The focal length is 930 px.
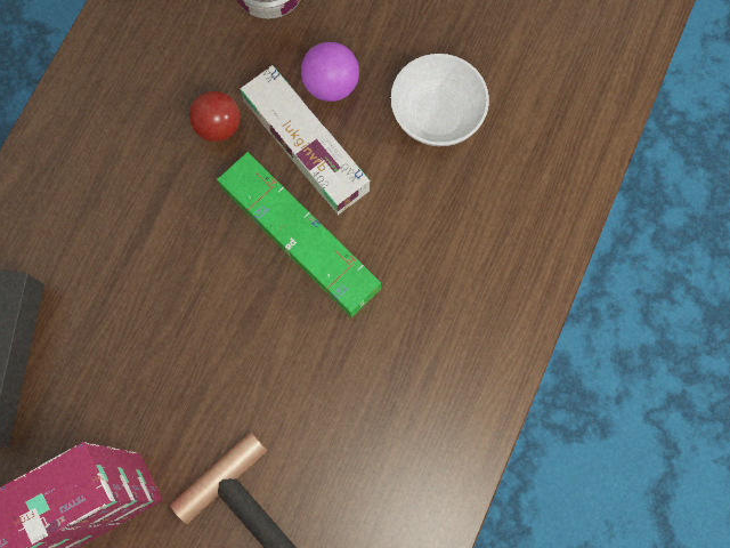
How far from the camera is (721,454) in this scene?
1.631 metres

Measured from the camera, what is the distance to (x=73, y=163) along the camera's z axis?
42.59 inches

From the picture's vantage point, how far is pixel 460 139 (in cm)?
104.5

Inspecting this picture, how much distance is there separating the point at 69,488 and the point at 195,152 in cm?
43.6

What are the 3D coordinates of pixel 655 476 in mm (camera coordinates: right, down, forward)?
(509, 355, 1623)

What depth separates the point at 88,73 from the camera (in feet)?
3.635

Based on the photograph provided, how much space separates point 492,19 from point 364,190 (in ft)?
0.891

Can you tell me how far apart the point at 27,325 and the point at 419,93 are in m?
0.510

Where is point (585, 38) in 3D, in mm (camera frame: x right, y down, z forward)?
(266, -284, 1119)

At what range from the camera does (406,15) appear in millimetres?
1126

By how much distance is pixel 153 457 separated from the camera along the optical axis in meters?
1.004

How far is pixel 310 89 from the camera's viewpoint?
106.1 centimetres

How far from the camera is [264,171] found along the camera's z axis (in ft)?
3.425

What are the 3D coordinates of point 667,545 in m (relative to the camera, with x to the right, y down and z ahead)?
(0.522, 0.467, 1.596)

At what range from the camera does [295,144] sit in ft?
3.434
